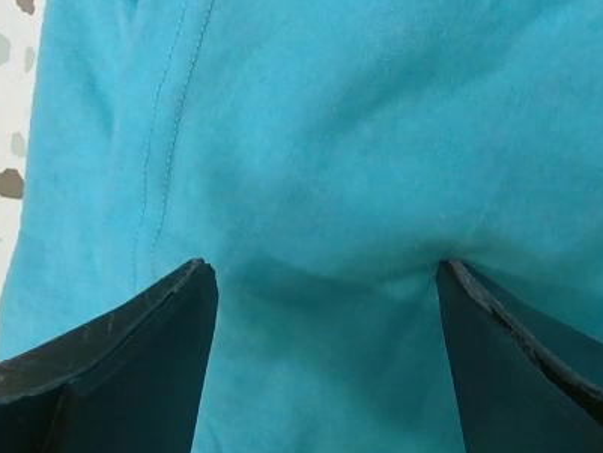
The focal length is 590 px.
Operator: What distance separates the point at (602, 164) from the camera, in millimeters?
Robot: 124 mm
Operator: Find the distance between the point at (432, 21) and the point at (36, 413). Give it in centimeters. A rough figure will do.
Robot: 11 cm
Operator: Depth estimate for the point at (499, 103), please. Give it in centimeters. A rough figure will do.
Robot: 13 cm
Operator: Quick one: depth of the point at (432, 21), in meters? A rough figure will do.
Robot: 0.13 m
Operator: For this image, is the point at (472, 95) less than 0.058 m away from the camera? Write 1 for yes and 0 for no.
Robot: 0
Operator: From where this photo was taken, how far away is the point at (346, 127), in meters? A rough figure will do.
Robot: 0.14 m
